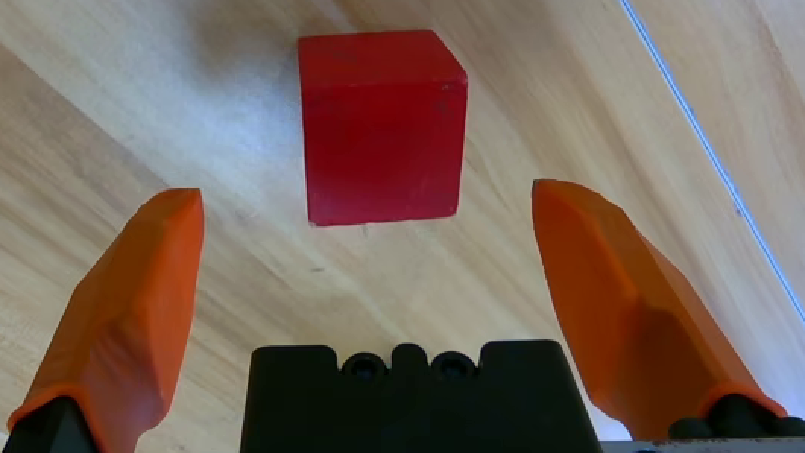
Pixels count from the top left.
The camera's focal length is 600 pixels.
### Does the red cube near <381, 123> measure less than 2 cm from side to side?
No.

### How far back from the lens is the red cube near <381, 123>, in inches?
Approx. 5.7 in.

